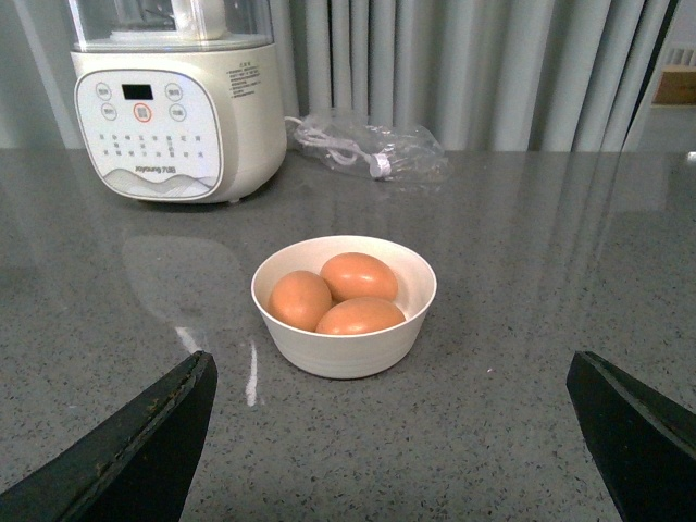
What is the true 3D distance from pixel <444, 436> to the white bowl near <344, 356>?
6.8 cm.
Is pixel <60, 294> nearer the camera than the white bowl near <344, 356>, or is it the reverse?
The white bowl near <344, 356>.
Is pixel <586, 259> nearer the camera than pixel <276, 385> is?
No.
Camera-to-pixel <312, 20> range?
61.0 cm.
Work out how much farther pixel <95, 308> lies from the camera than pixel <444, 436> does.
10.4 cm.
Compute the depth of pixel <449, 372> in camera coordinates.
26.8 cm.
